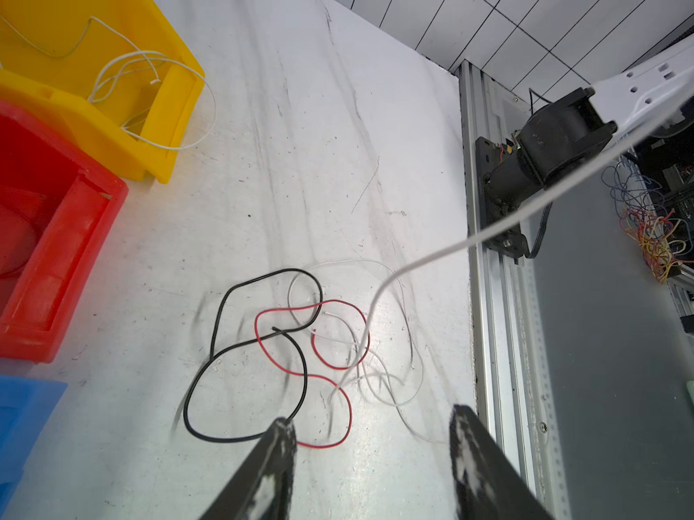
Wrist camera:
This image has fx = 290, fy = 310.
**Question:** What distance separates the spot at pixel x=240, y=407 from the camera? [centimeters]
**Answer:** ~21.9 cm

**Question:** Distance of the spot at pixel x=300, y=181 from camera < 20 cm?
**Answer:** no

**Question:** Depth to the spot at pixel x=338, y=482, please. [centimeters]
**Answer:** ~22.7 cm

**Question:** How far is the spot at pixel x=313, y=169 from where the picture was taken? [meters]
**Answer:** ~0.324 m

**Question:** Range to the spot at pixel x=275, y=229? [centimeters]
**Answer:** ~28.0 cm

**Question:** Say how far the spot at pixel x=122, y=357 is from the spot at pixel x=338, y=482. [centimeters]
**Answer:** ~17.8 cm

